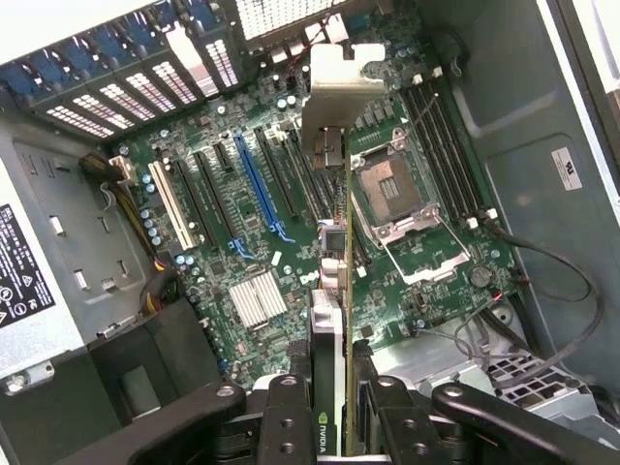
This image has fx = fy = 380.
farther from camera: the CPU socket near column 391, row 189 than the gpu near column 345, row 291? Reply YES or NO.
YES

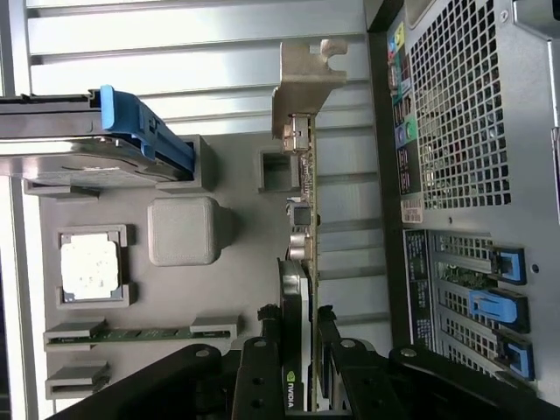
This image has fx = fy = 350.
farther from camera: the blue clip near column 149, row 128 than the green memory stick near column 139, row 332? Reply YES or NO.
NO

